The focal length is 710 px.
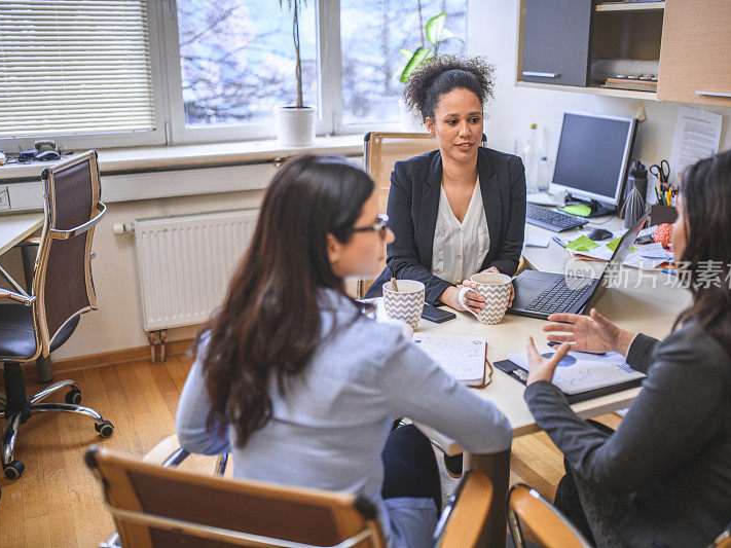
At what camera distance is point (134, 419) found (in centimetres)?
290

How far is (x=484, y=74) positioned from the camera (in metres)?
2.38

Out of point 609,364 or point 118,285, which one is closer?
point 609,364

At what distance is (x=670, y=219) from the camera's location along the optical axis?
247cm

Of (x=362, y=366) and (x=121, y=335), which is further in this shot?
(x=121, y=335)

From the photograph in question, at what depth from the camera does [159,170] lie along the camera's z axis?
3174 mm

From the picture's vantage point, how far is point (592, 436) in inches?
48.3

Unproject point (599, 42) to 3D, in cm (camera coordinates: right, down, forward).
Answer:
(92, -91, 278)

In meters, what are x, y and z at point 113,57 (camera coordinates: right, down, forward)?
(-1.14, -0.98, 3.24)

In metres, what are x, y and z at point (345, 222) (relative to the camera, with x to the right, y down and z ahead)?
(-0.03, -0.08, 1.11)

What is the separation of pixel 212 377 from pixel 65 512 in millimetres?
1534

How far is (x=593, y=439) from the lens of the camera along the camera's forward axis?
4.00 feet

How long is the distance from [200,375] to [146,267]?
86.9 inches

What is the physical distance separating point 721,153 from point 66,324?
7.42 ft

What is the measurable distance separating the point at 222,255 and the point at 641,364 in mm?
2304

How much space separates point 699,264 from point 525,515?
497 mm

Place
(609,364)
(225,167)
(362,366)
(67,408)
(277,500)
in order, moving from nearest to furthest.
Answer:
(277,500)
(362,366)
(609,364)
(67,408)
(225,167)

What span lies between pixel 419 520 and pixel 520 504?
21 centimetres

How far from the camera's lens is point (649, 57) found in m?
2.77

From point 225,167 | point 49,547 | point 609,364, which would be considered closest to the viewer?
point 609,364

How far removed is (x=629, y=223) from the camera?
103 inches

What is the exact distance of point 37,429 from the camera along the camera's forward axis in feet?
9.29

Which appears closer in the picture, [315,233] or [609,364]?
[315,233]
